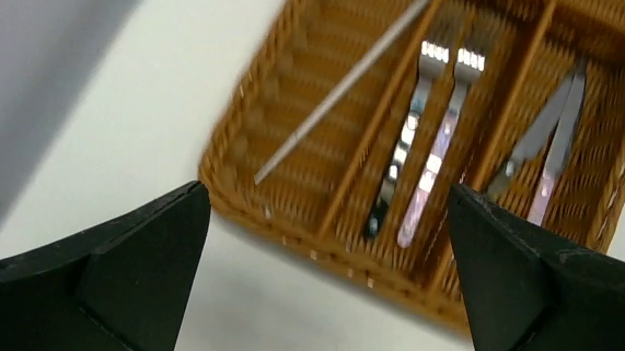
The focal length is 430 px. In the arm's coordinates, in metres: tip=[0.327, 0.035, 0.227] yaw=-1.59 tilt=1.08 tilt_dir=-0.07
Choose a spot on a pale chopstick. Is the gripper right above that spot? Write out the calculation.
Pale chopstick: pixel (346, 80)
Spot straight below the gripper: (314, 213)
Gap right in the picture ≈ 0.027 m
Gap up in the picture ≈ 0.115 m
Picture right, in the arm's axes = (cos(yaw), sin(yaw)) = (cos(-1.59), sin(-1.59)) = (-0.019, -1.000)
Picture up, in the arm's axes = (-sin(yaw), cos(yaw)) = (1.000, -0.019)
Move = gap right × picture right + gap up × picture up = 0.027 × (-0.019, -1.000) + 0.115 × (1.000, -0.019) = (0.114, -0.029) m
Goal = tip + move = (0.327, 0.035) + (0.114, -0.029) = (0.441, 0.006) m
Distance to move = √(0.114² + (-0.029)²) = 0.118 m
Lined up (within 0.02 m)? 0.118 ≥ 0.02, so no
